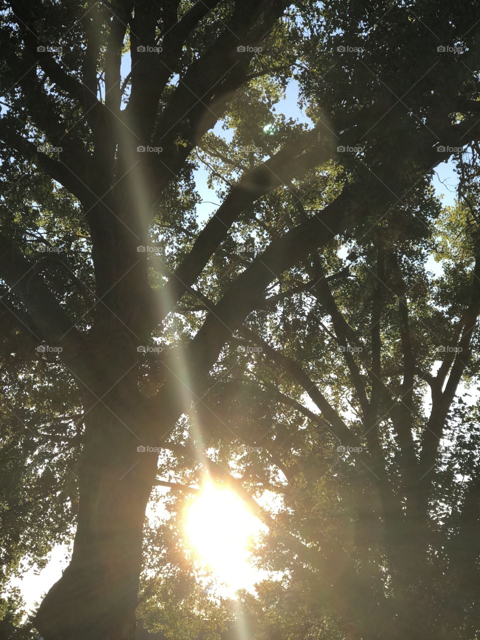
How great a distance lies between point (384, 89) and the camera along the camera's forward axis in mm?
8172

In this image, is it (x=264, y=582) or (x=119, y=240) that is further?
(x=264, y=582)

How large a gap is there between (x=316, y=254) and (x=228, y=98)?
6.48 metres

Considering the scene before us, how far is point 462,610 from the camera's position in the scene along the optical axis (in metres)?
11.3

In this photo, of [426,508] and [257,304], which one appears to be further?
[426,508]

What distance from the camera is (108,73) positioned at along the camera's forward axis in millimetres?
9172

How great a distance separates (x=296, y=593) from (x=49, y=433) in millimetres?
8120

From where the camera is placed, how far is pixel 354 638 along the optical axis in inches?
518

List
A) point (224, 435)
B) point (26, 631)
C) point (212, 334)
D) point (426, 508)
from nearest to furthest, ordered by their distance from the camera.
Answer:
point (212, 334)
point (426, 508)
point (224, 435)
point (26, 631)

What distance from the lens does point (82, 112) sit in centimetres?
959

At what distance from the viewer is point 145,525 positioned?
56.6ft

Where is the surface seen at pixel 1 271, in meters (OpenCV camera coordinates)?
(-3.64, -0.74, 7.67)

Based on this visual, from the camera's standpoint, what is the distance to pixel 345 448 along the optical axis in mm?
14047

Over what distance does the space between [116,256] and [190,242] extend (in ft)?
26.1

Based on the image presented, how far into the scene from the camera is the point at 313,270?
599 inches

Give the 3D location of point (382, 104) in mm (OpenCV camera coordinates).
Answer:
(2282, -3440, 8039)

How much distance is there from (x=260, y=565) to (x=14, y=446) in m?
7.74

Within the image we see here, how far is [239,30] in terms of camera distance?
826 centimetres

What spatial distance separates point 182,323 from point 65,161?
8905 mm

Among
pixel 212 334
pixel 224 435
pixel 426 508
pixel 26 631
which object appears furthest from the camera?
pixel 26 631

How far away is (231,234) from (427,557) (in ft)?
32.5

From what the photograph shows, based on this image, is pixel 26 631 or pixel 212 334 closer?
pixel 212 334

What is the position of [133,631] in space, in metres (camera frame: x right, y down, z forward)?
(-1.42, 4.16, 6.71)
